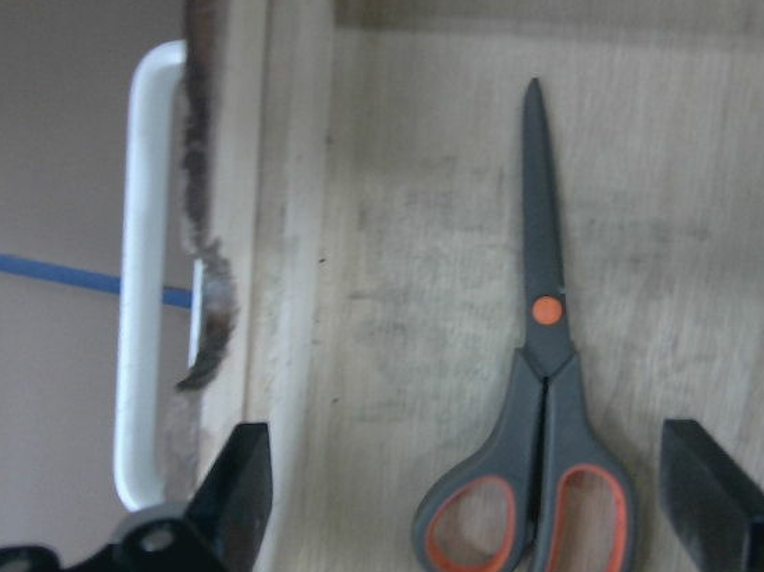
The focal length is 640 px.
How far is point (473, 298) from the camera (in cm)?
22.7
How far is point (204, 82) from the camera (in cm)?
17.4
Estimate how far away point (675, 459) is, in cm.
13.9
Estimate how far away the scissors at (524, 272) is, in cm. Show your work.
Physical span ≈ 15.8 cm
Edge pixels: (524, 96), (524, 550)
Span in pixels = 550 − 96 = 454 px
Depth = focal length × physical span / span in pixels = 640 × 15.8 / 454 = 22.3 cm
